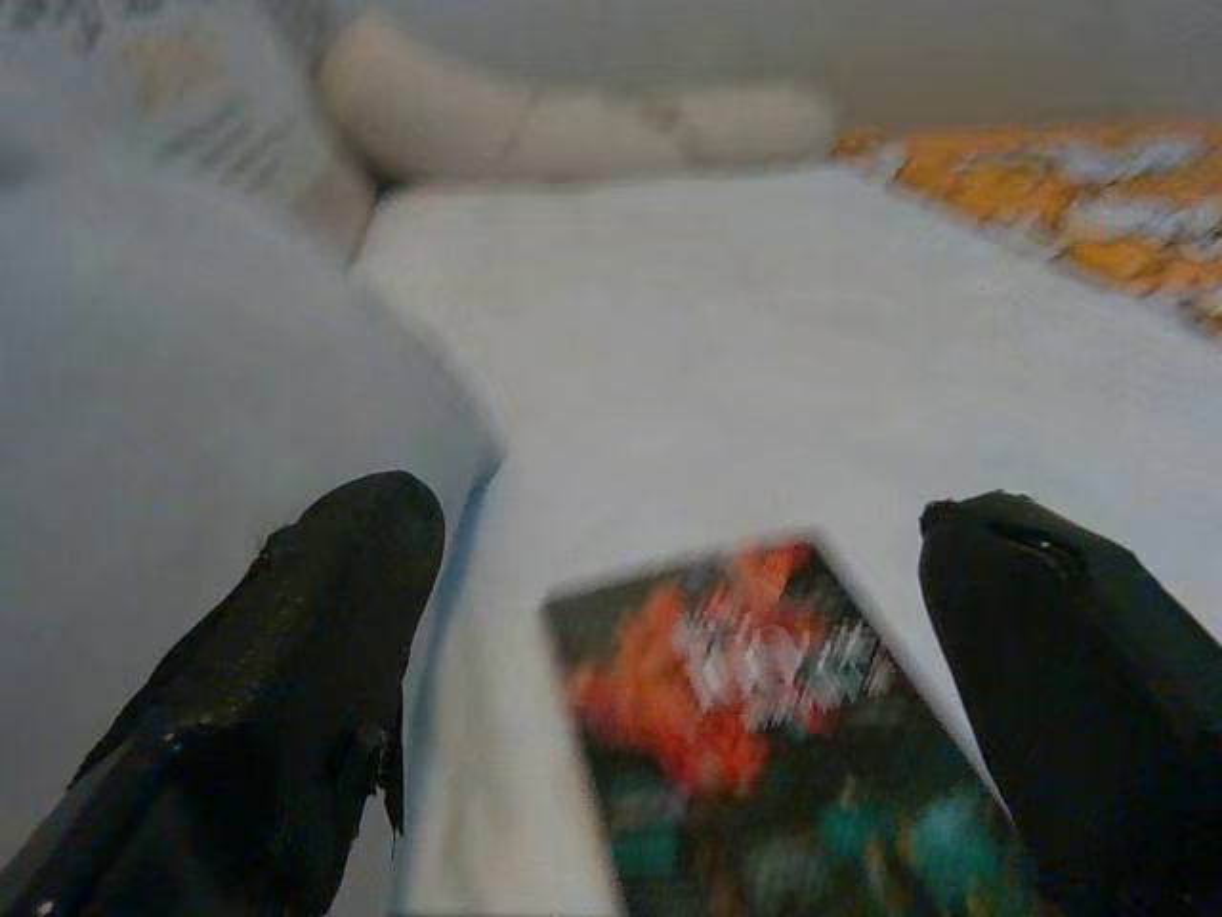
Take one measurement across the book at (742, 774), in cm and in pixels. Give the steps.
Real span: about 14.2 cm
Edges: (602, 815), (936, 719)
Span in pixels = sqrt((936 - 602)^2 + (815 - 719)^2) = 348 px
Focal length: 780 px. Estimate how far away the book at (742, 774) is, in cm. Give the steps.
Depth = focal length * real span / span in pixels = 780 * 14.2 / 348 = 31.8 cm
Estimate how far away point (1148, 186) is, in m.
1.016
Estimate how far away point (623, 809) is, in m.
0.294
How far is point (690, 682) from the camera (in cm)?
34.1
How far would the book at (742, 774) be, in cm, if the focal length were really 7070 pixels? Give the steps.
Depth = focal length * real span / span in pixels = 7070 * 14.2 / 348 = 288.5 cm
